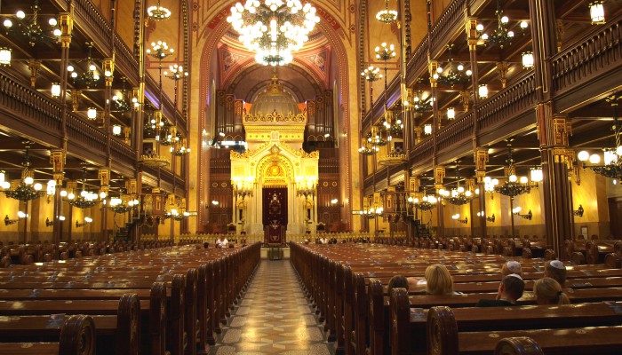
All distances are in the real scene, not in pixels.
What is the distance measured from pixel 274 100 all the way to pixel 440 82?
26.6 m

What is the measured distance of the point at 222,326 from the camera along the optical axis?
882 centimetres

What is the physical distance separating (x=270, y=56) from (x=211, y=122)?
20.9 metres

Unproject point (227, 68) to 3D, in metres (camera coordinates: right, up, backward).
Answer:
(-7.90, 10.35, -47.03)

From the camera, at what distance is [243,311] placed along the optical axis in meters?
10.3

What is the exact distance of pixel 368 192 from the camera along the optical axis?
116 feet

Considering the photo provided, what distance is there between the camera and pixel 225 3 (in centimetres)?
3656

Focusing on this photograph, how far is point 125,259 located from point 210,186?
98.1 feet

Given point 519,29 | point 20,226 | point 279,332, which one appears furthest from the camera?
point 20,226

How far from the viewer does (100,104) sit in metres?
26.7

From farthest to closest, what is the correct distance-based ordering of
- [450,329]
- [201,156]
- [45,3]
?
[201,156]
[45,3]
[450,329]

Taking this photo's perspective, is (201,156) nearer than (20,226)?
No

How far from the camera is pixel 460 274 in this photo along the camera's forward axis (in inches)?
263

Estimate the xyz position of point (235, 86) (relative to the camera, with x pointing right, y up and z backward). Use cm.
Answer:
(-742, 900, -4884)

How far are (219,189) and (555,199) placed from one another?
31.2m

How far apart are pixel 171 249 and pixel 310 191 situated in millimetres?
22224

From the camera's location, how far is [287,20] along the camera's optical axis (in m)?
23.3

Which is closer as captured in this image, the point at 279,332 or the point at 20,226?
the point at 279,332

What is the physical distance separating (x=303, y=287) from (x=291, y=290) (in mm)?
642

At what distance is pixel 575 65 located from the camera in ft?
37.8

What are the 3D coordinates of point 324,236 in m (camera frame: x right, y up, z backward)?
(0.97, -4.16, -34.81)

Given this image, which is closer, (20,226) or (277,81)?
(20,226)

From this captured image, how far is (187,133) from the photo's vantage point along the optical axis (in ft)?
117
